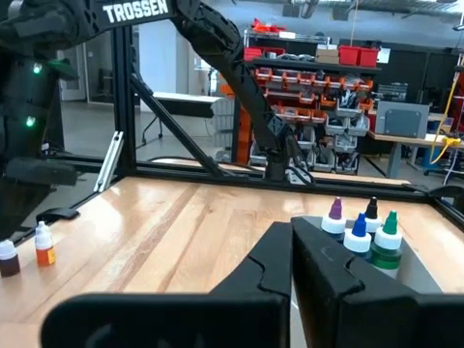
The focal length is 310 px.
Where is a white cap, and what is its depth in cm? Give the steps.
Position in the image: (388, 241)
Endpoints: (374, 236), (401, 241)
Size in pixels = √((401 - 374)² + (241 - 236)²) = 27 px
Physical size ≈ 2.8 cm
Depth = focal length · physical size / size in pixels = 310 · 2.8 / 27 = 32.1 cm
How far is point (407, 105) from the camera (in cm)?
215.0
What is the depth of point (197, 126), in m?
3.69
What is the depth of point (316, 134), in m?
2.31
